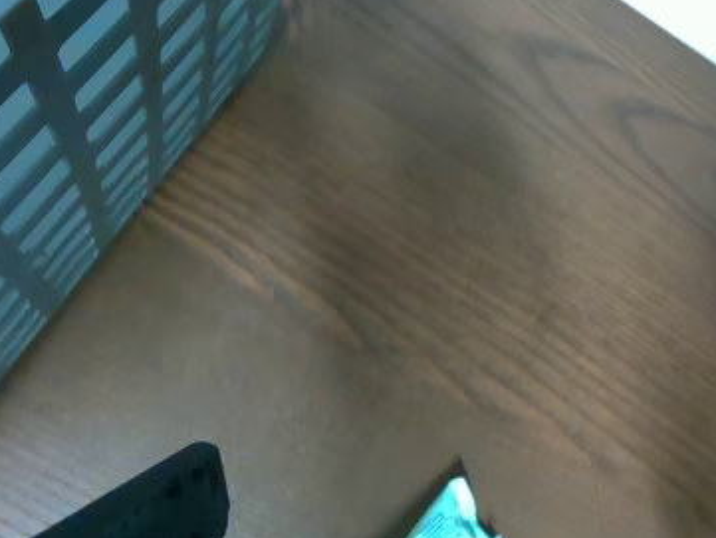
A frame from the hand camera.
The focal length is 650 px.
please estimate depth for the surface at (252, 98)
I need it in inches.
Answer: It's roughly 16.1 inches from the lens.
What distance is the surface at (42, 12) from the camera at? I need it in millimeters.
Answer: Roughly 150 millimeters.
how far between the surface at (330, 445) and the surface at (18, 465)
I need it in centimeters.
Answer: It's about 14.8 centimeters.
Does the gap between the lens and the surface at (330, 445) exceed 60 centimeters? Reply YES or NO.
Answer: NO
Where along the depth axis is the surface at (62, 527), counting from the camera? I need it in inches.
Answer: 2.9 inches from the camera.
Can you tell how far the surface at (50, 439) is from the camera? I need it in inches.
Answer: 13.6 inches.
